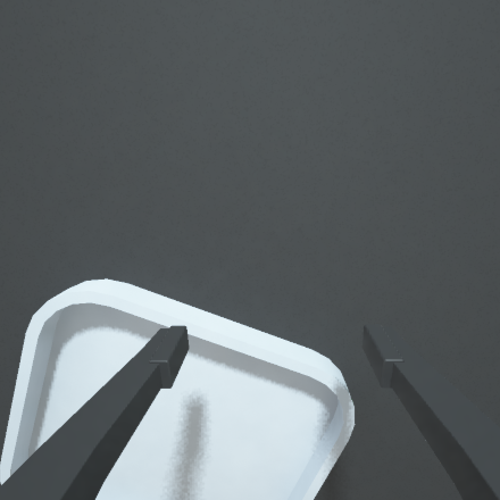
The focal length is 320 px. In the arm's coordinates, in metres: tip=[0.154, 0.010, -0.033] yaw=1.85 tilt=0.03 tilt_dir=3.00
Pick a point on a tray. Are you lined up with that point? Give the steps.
Tray: pixel (198, 433)
Where the gripper would land: (273, 290)
Gap right in the image ≈ -0.055 m
Gap up in the image ≈ -0.108 m
Image right, in the arm's axes = (cos(yaw), sin(yaw)) = (cos(1.85), sin(1.85)) = (-0.276, 0.961)
Image up, in the arm's axes = (-sin(yaw), cos(yaw)) = (-0.961, -0.276)
Move = gap right · image right + gap up · image up = -0.055 · (-0.276, 0.961) + (-0.108) · (-0.961, -0.276) = (0.119, -0.023) m
Target = tip + move = (0.154, 0.010) + (0.119, -0.023) = (0.273, -0.013) m
Distance to move = √(0.119² + (-0.023)²) = 0.121 m
Lined up (within 0.02 m)? 0.121 ≥ 0.02, so no
